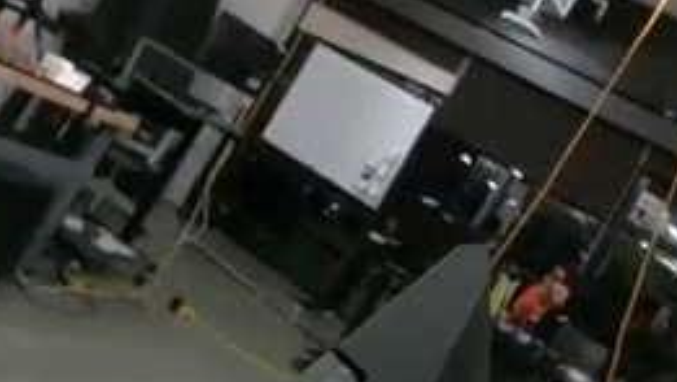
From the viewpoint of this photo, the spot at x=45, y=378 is 317.2 cm away.
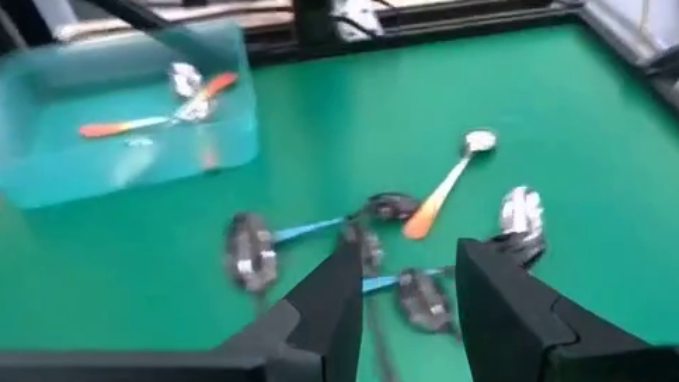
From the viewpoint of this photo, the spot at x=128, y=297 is 38.4 cm away.
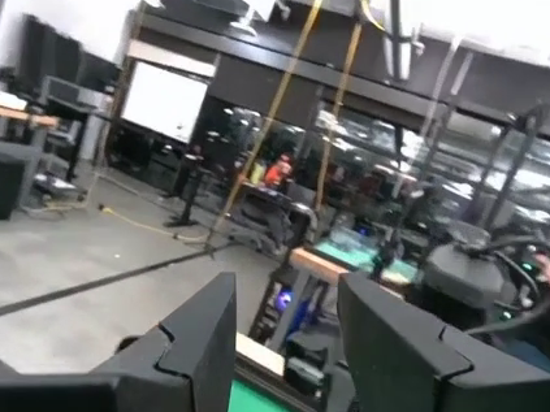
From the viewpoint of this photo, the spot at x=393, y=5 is 292.7 cm away.
